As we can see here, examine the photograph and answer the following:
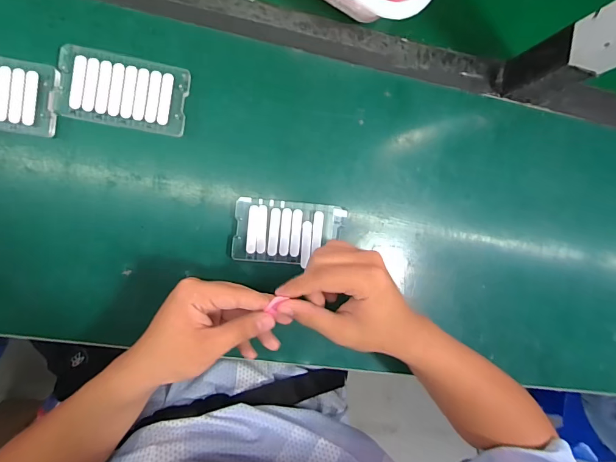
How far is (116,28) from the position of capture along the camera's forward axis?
0.372m

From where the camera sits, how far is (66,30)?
360mm

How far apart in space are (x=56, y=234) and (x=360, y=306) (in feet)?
1.015

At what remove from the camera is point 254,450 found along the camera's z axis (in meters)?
0.383

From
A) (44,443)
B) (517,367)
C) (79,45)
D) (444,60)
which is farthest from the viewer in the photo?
(517,367)

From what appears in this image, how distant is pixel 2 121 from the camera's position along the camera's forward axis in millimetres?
346

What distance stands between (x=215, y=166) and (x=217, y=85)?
0.086m

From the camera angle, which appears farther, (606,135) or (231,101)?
(606,135)

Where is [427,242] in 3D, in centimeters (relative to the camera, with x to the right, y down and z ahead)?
(14.1, 1.3, 45.4)

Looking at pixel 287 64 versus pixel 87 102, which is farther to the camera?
pixel 287 64

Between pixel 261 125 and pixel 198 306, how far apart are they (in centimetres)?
20.6

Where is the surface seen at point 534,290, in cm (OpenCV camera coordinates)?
(29.0, 7.7, 49.9)

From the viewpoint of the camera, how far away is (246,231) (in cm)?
39.9

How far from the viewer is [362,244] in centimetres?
43.7

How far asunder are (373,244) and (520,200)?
0.658ft

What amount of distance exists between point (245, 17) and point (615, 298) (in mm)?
594

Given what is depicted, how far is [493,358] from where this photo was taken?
0.488 meters

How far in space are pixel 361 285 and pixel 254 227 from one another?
0.146 m

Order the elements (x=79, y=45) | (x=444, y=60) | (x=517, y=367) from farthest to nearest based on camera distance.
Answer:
1. (x=517, y=367)
2. (x=444, y=60)
3. (x=79, y=45)

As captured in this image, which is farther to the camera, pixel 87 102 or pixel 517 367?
pixel 517 367

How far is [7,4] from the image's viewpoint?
1.136ft

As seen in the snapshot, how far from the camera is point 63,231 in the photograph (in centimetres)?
36.9

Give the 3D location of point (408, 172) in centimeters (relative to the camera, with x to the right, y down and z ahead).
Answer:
(11.8, -6.9, 44.9)
